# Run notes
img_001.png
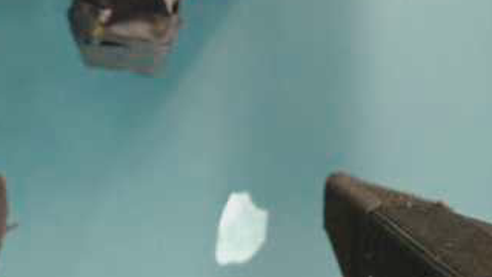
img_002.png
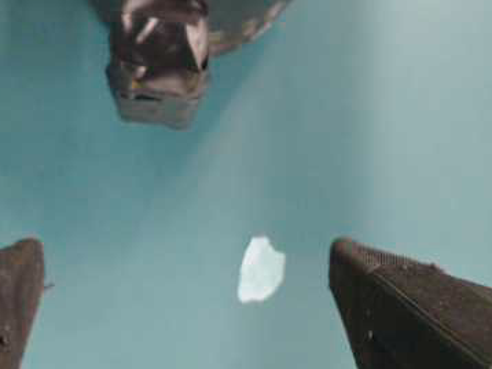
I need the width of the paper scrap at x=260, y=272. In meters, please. 0.013
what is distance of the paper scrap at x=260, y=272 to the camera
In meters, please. 0.249
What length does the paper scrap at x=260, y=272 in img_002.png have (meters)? 0.019
